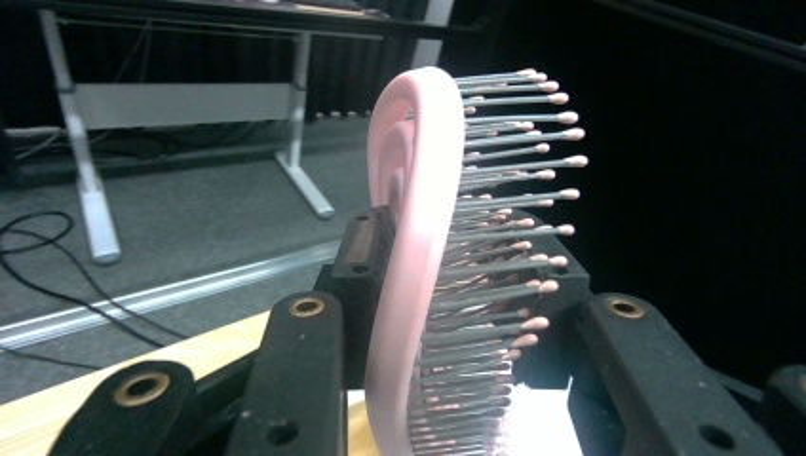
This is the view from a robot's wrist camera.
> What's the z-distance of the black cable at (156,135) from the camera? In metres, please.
1.817m
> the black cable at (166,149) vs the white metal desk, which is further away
the black cable
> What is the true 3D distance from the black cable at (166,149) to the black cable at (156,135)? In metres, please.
0.117m
